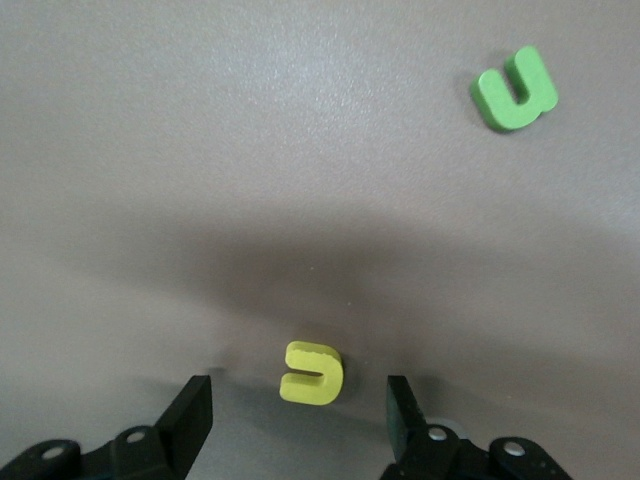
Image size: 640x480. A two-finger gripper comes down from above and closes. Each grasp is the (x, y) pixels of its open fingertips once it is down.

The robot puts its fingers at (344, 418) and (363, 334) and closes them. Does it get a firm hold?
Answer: No

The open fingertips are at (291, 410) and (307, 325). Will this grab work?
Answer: Yes

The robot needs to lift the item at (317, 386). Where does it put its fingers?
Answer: [[258, 363], [368, 378]]

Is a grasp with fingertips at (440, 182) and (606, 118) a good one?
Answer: No

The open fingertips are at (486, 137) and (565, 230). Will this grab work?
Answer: No

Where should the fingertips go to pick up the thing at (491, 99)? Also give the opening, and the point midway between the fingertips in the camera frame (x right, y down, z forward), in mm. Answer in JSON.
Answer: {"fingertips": [[455, 129], [567, 57]], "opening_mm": 46, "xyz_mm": [68, -54, 139]}

